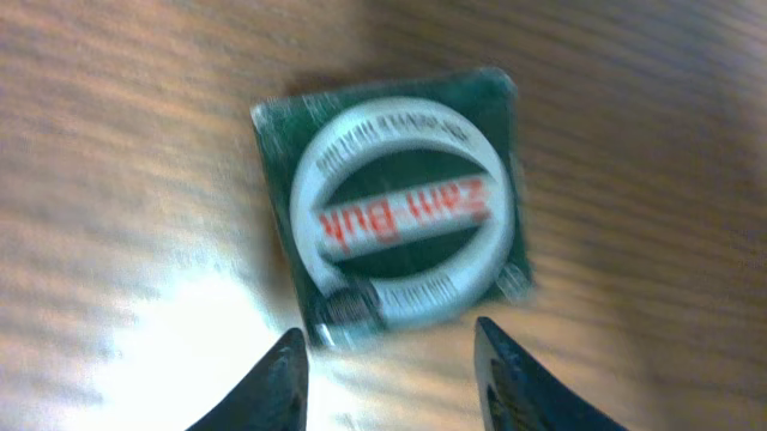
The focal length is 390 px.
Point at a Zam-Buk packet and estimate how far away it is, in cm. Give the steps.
Position in the image: (387, 153)
Endpoints: (380, 83), (421, 326)
Size in pixels = sqrt((421 - 380)^2 + (326 - 83)^2) = 246 px
Real size: about 6.3 cm
Distance = focal length * real size / size in pixels = 390 * 6.3 / 246 = 10.0 cm
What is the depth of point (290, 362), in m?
0.079
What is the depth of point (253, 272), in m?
0.117
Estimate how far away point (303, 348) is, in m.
0.094
